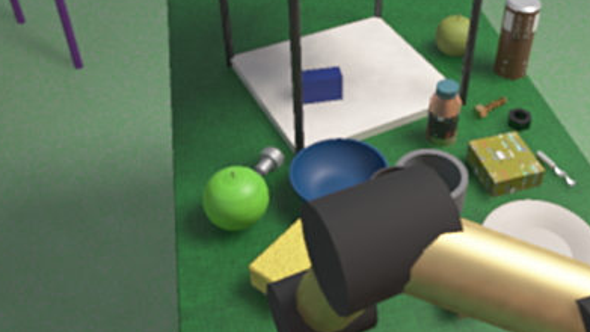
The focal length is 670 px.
What depth does the camera see the point at 310,172 at? Measure in cm. Answer: The distance from the camera to the point at 310,172 comes out to 87.6 centimeters.
For this image, determine the depth of the can at 516,35. Measure in cm. Answer: Relative to the camera, the can at 516,35 sits at a depth of 96.0 centimeters.
distance from camera to the bottle at 442,113? Measure in cm. Answer: The bottle at 442,113 has a depth from the camera of 87.8 centimeters.
Compare the depth of the point at 288,285 and the bowl at 334,166; which is closer to the camera? Answer: Comparing the point at 288,285 with the bowl at 334,166, the nearer to the camera is the point at 288,285.
What's the depth of the point at 384,55 in this frame? Measure in cm. Answer: The point at 384,55 sits 105.8 centimeters from the camera.
